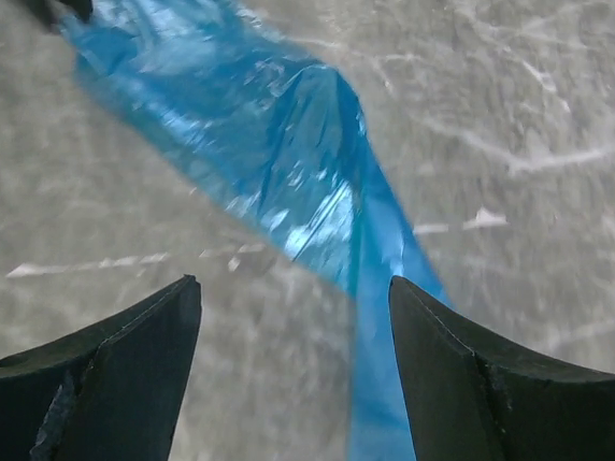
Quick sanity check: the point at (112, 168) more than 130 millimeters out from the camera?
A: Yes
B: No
A
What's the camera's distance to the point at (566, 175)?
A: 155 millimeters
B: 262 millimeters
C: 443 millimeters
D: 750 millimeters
B
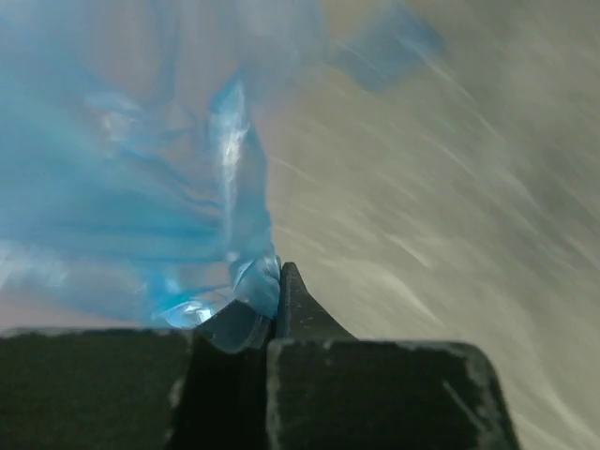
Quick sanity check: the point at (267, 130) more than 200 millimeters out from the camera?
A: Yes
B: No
A
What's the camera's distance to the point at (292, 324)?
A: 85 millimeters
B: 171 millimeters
A
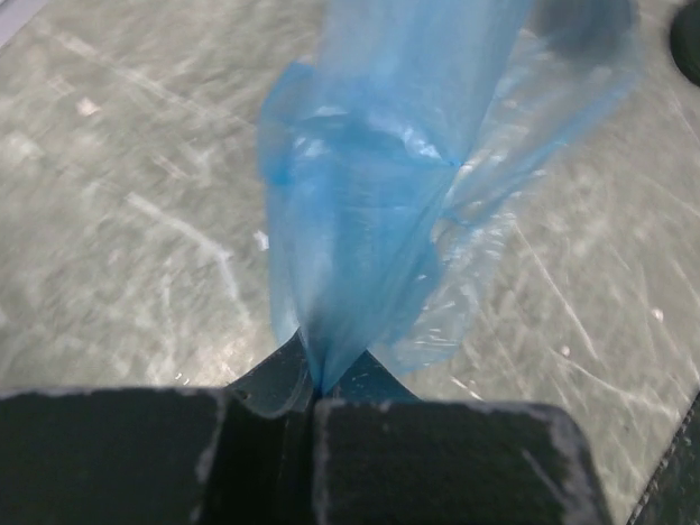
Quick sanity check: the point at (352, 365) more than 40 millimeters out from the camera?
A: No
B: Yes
B
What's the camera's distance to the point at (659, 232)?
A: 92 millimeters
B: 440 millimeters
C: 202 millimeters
B
